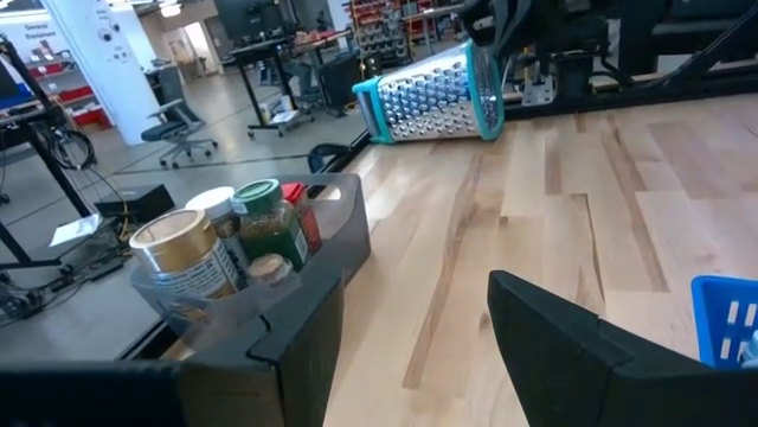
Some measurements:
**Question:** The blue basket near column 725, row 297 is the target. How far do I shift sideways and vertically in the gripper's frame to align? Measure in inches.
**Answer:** 6.9 in to the right, 2.2 in down.

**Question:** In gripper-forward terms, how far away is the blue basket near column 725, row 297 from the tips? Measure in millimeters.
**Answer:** 84 mm.

